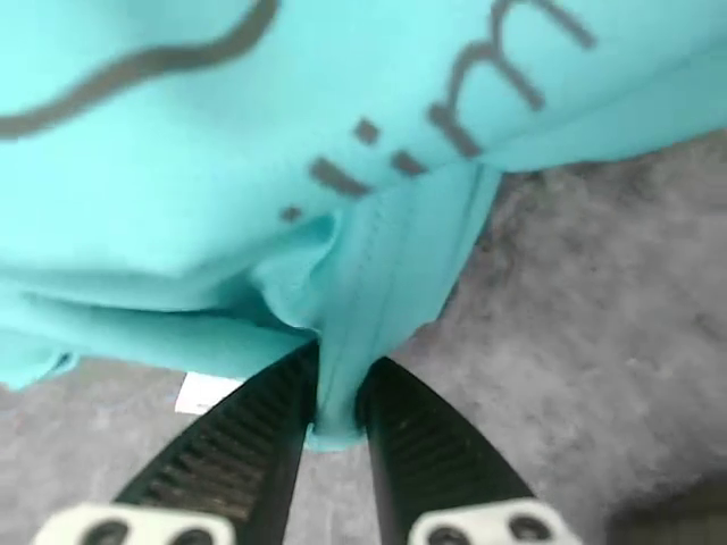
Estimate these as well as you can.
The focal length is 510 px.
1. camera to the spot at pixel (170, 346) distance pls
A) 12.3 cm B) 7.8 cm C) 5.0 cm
A
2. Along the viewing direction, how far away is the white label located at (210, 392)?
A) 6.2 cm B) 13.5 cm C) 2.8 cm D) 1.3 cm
B
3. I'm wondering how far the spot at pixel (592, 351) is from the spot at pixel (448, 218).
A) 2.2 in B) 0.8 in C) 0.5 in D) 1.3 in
A
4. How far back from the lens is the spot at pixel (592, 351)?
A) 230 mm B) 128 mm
B
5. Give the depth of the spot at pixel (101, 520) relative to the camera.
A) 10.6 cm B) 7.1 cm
B
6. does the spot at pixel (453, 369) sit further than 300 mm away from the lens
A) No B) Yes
A
